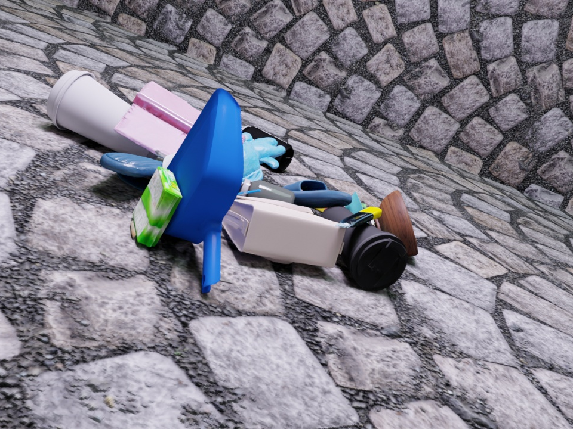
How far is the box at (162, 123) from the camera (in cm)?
109.4
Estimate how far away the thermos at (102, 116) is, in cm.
112.0
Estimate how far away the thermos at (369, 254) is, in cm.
102.2
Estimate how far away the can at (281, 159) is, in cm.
147.2
